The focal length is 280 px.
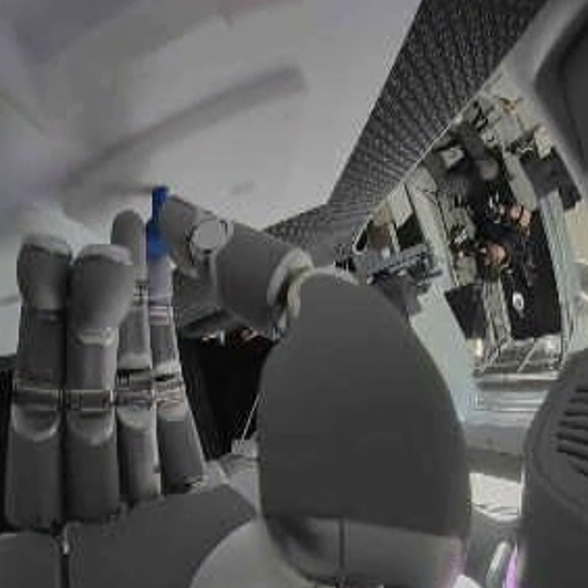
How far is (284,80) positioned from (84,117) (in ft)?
0.25

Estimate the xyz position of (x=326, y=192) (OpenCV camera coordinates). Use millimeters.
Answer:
(30, -71, 247)

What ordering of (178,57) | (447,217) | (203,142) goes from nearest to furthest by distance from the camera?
1. (178,57)
2. (203,142)
3. (447,217)

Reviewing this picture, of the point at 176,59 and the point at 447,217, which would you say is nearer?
the point at 176,59

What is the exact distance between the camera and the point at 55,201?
0.09 metres

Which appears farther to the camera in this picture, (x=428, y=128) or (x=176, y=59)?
(x=428, y=128)

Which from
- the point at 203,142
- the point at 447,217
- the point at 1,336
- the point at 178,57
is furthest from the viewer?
the point at 447,217

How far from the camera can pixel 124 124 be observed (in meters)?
0.08

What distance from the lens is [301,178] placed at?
0.639 feet

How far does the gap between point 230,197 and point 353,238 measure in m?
0.39

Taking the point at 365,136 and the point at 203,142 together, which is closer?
the point at 203,142

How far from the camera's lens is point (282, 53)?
90mm

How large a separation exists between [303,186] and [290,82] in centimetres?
10.7

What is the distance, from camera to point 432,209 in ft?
9.43

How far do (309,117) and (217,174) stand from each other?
52 mm

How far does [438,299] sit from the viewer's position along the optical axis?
117.18 inches

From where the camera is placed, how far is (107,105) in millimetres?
69

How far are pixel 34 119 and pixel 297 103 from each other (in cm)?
10.2

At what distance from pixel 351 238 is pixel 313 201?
27.3 cm

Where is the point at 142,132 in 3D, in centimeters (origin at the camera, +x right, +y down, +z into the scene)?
(-5.3, -5.0, 8.8)

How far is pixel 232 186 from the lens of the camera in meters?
0.15

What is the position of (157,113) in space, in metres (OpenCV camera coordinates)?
(-0.045, -0.054, 0.085)

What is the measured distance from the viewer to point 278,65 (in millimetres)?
95
